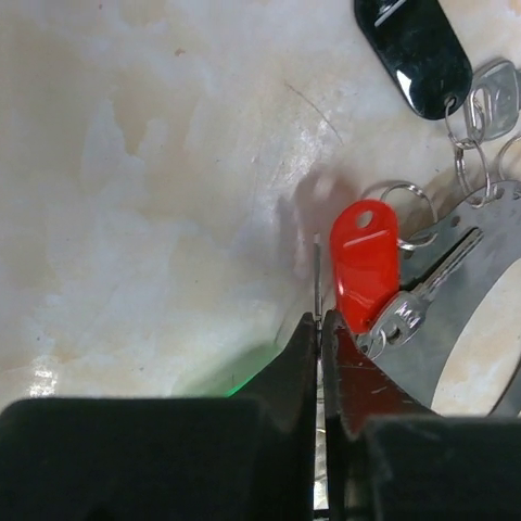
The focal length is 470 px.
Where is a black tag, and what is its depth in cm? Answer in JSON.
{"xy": [406, 29], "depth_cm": 12.9}
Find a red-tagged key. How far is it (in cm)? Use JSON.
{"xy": [365, 228], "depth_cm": 13.9}
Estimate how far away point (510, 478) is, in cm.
3.1
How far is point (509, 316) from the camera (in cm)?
20.5
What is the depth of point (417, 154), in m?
0.152
